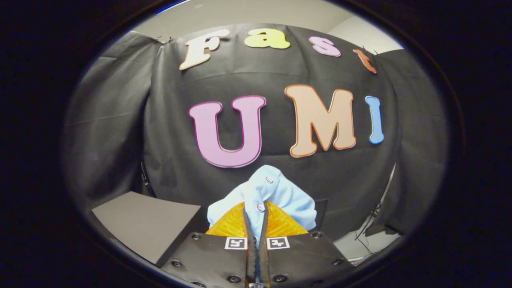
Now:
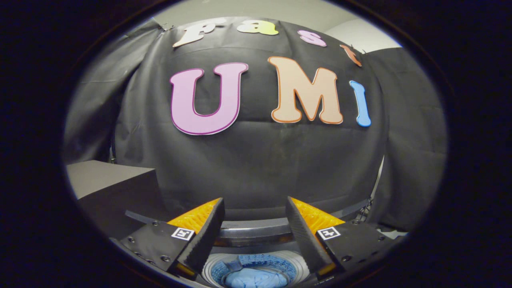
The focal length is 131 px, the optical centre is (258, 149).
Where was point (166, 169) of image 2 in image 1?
[201, 194]
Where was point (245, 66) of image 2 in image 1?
[263, 100]
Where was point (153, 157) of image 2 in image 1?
[187, 183]
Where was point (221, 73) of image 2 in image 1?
[240, 108]
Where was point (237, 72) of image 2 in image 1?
[256, 107]
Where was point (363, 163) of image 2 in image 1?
[371, 179]
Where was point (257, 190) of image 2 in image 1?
hidden
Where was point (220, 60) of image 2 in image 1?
[235, 91]
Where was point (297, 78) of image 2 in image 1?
[313, 110]
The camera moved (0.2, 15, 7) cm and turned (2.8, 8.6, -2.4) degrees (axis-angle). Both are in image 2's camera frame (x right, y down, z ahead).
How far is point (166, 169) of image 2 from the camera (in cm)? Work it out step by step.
Match in image 1: (201, 194)
Lens distortion: too large to triangulate
Estimated depth ≈ 39.0 cm
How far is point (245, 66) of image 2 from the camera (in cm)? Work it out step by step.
Match in image 1: (263, 100)
Lens distortion: too large to triangulate
Estimated depth ≈ 37.1 cm
